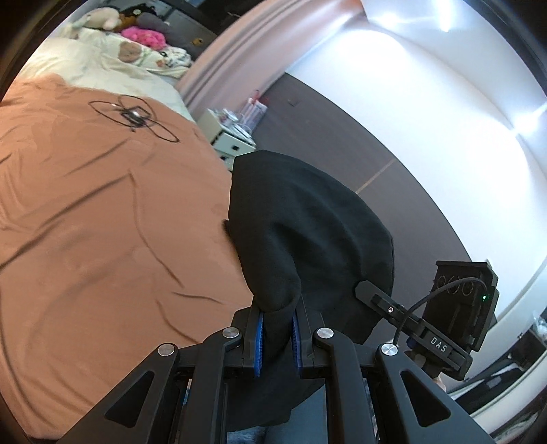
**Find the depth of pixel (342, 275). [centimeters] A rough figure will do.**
13 cm.

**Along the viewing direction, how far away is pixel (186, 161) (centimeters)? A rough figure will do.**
61 cm.

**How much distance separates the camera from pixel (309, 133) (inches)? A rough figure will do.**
55 in.

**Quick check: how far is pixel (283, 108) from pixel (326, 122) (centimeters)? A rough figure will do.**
41 cm.

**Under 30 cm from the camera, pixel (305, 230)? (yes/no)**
Yes.

